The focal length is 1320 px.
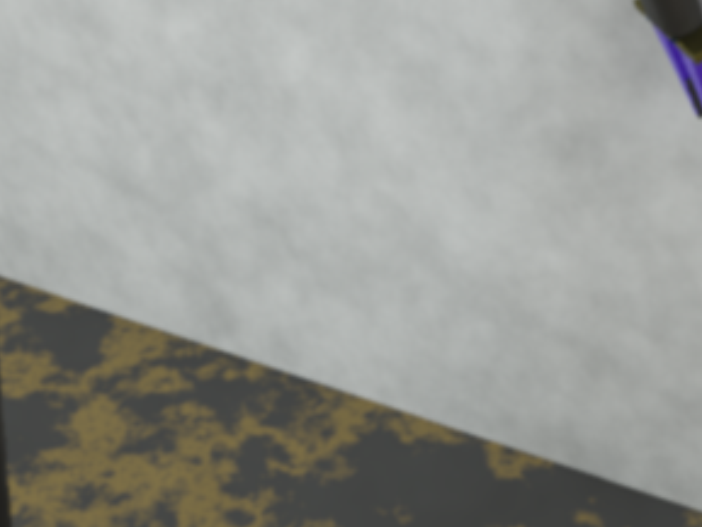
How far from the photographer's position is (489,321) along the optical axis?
3.174ft

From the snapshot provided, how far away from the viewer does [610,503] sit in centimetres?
95.9

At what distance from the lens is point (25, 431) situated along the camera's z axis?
107.6 centimetres

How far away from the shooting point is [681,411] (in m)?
0.911

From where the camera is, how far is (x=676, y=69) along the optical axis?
75.9cm
